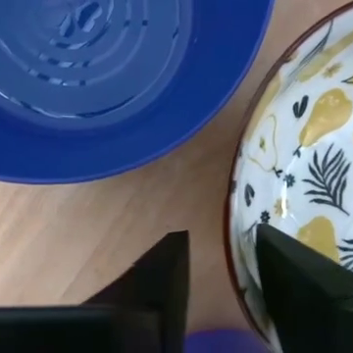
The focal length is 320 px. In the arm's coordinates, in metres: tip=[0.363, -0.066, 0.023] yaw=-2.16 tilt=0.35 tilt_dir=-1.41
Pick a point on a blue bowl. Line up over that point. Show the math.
Blue bowl: pixel (69, 79)
Spot straight below the gripper: (219, 235)
Error right in the image ≈ -0.049 m
Error up in the image ≈ 0.056 m
Image right, in the arm's axes = (cos(yaw), sin(yaw)) = (cos(-2.16), sin(-2.16)) = (-0.556, -0.831)
Image up, in the arm's axes = (-sin(yaw), cos(yaw)) = (0.831, -0.556)
Move = error right * image right + error up * image up = -0.049 * (-0.556, -0.831) + 0.056 * (0.831, -0.556) = (0.074, 0.010) m
Goal = tip + move = (0.363, -0.066) + (0.074, 0.010) = (0.437, -0.056) m
Length of the move = sqrt(0.074^2 + 0.010^2) = 0.075 m
Lined up before moving (within 0.02 m)? 0.075 >= 0.02, so no
